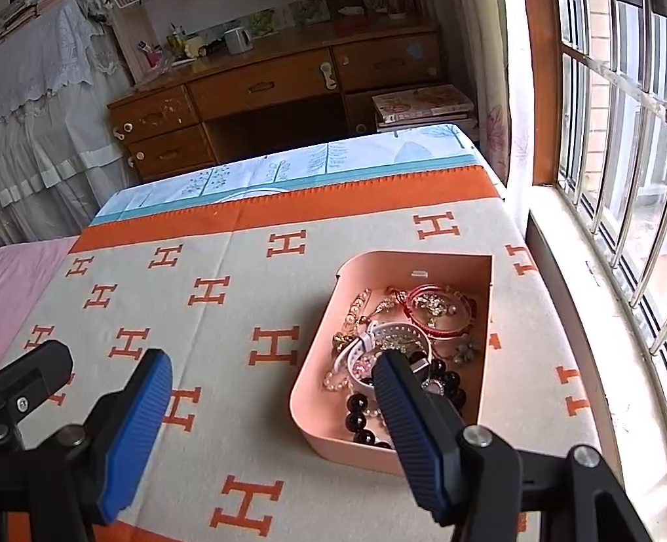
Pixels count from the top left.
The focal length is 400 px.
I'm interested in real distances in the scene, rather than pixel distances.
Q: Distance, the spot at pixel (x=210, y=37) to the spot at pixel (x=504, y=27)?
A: 136.2 cm
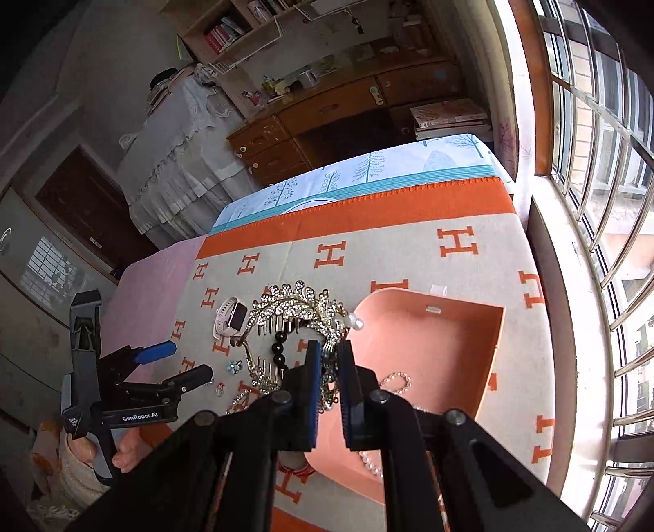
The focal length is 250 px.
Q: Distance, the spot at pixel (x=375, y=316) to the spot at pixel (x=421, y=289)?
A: 6.2 cm
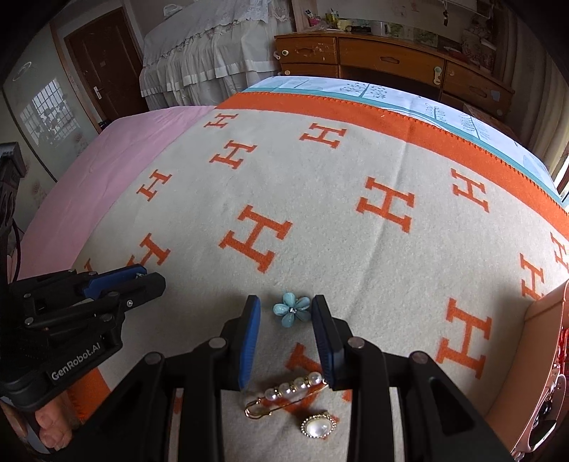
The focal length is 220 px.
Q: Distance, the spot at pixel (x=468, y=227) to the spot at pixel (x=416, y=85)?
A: 97.7 cm
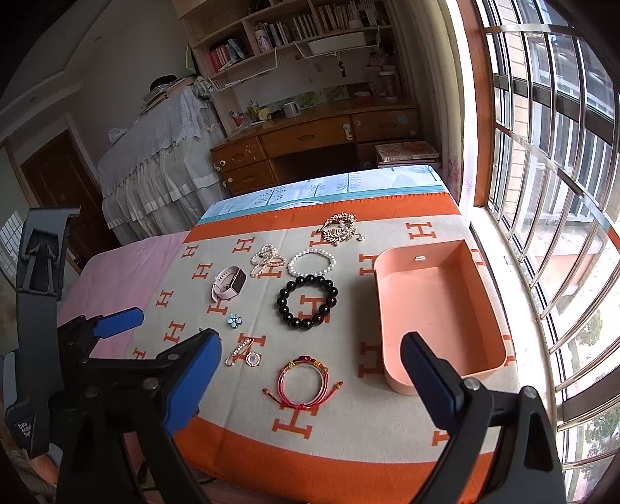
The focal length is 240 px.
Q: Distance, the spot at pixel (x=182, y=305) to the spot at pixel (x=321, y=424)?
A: 34.2 cm
